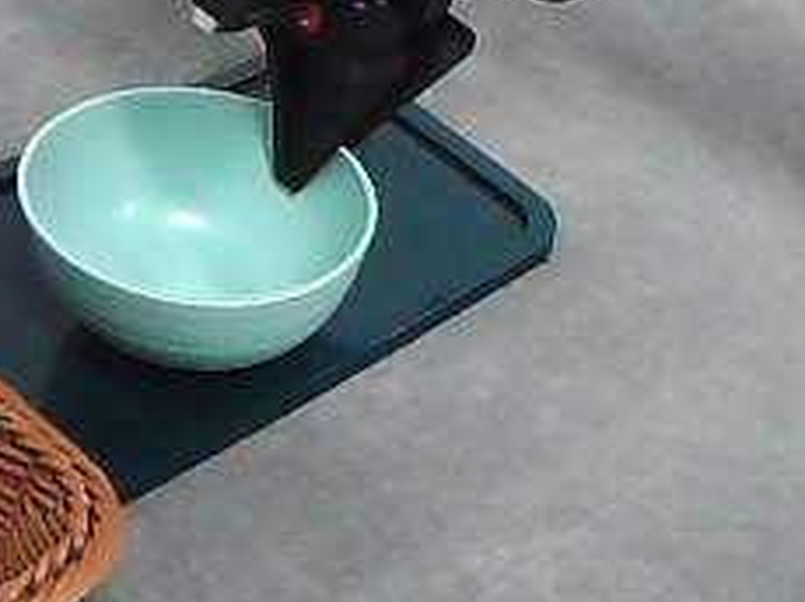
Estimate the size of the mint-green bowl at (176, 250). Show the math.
True size ≈ 11.7 cm
Edges: (27, 154), (345, 291)
Apparent size = √((345 - 27)² + (291 - 154)²) = 346 px
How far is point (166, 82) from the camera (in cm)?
68.8
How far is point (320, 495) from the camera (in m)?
0.550
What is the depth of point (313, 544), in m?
0.535
